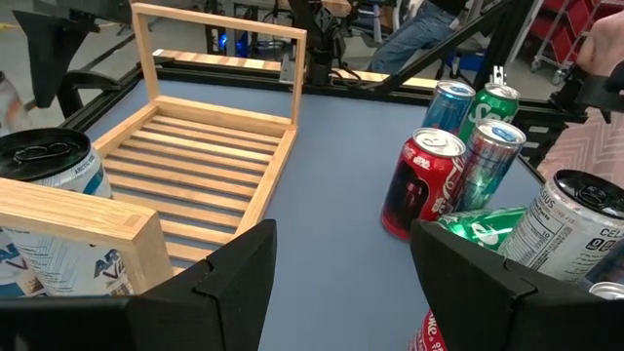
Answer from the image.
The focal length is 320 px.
If an object at the centre and the red can at pixel (430, 166) were listed from right to left, would the red can at pixel (430, 166) be listed after or before the centre object?
before
Would the green can at pixel (494, 105) get closer to the centre if the camera's view shifted right?
yes
Trimming the image upward from its lower edge, which of the red can at pixel (430, 166) or the green can at pixel (494, 105) is the last to be trimmed off?
the green can
Was the camera aimed too far left to have the blue-tabbed can at pixel (453, 93) centred?
yes
Does the blue-tabbed can at pixel (453, 93) appear somewhere other than right of the photo's centre?
no
